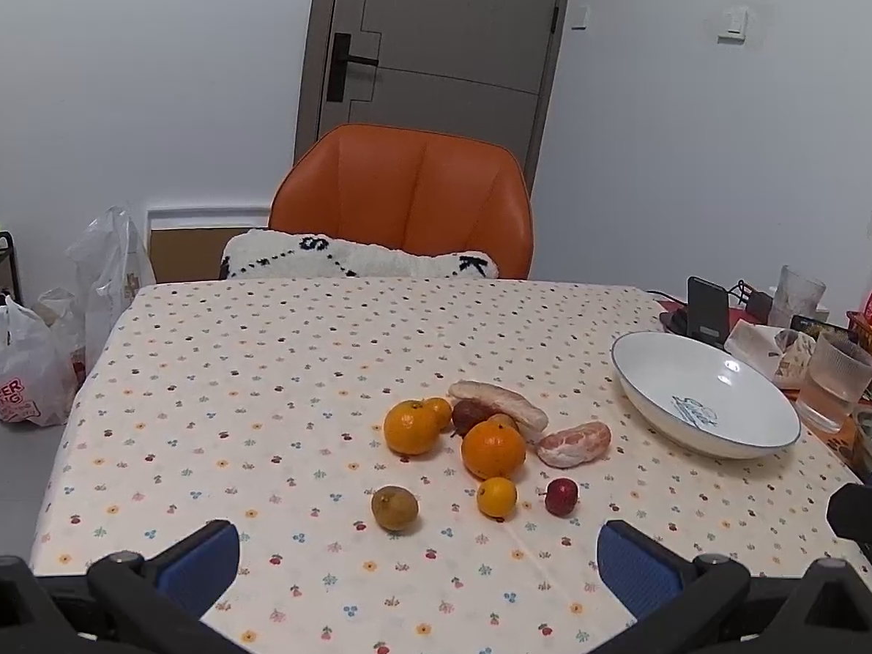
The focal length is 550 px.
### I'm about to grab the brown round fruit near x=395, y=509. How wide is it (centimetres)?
2.7 centimetres

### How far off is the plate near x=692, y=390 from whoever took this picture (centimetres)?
Close to 51.7 centimetres.

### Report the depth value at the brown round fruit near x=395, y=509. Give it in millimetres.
I'd say 309 millimetres.

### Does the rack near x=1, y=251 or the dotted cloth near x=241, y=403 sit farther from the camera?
The more distant is the rack.

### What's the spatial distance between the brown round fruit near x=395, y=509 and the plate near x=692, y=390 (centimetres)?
Looks like 36.8 centimetres.

